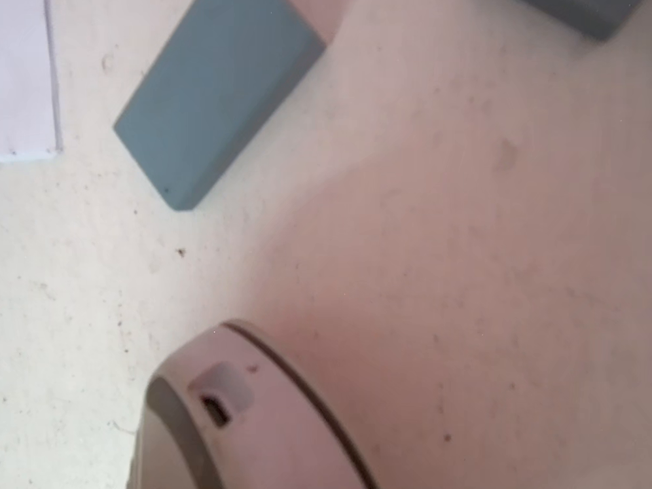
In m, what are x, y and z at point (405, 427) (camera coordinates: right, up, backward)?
(0.018, -0.039, -0.100)

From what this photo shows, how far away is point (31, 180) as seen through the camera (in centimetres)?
12.7

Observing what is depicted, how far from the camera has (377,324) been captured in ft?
0.33

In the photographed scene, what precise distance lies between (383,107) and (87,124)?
0.268ft

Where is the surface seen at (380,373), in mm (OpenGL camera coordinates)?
(12, -28, -101)

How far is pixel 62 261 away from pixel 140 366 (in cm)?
4.0

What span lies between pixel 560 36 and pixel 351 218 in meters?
0.05

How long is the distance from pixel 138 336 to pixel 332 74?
0.273 ft

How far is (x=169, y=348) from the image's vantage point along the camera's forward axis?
0.12 meters

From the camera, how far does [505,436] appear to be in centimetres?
9.5

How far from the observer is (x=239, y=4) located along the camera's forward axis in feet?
0.31

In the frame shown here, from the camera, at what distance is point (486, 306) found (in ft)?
0.31

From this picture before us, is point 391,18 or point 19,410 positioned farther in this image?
point 19,410

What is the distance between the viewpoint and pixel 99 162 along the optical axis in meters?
0.12

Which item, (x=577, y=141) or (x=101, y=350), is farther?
(x=101, y=350)

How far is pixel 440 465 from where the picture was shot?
9.9 centimetres

